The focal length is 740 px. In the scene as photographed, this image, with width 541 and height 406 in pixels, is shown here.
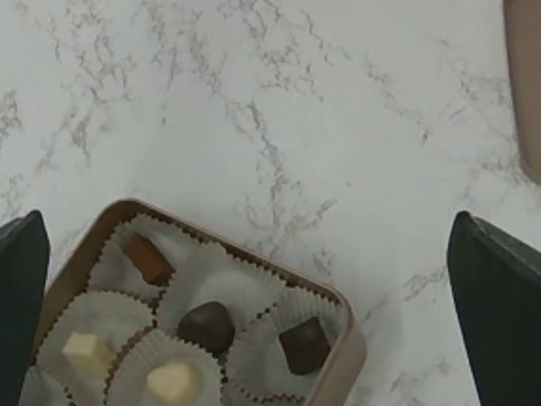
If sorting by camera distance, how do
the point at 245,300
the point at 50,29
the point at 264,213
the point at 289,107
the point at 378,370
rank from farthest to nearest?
the point at 50,29, the point at 289,107, the point at 264,213, the point at 245,300, the point at 378,370

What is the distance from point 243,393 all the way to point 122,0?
39.4cm

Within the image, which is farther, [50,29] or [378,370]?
[50,29]

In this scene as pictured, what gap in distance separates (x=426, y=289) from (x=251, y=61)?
0.779ft

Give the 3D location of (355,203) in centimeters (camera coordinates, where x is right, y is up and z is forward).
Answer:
(5.8, 0.0, 51.0)

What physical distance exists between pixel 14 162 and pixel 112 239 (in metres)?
0.155

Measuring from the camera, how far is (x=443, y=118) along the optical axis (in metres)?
0.525

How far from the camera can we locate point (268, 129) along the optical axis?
21.97 inches

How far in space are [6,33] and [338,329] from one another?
443 millimetres

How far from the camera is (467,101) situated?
0.528m

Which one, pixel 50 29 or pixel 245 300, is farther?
pixel 50 29

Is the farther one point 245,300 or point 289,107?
point 289,107

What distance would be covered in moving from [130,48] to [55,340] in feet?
0.890

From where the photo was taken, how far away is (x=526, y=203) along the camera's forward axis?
1.575 feet

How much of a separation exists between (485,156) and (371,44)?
0.134m

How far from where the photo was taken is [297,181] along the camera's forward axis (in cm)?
53.1

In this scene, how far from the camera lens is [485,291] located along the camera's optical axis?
0.129 metres

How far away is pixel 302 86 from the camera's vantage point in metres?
0.571

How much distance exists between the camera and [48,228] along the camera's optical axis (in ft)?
1.851

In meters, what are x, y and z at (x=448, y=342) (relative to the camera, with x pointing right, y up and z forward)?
(0.106, -0.082, 0.451)

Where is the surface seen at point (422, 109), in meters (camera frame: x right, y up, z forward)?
(0.109, 0.068, 0.533)

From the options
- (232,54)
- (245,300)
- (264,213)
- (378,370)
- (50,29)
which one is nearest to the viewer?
(378,370)

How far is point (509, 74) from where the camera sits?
1.732 feet
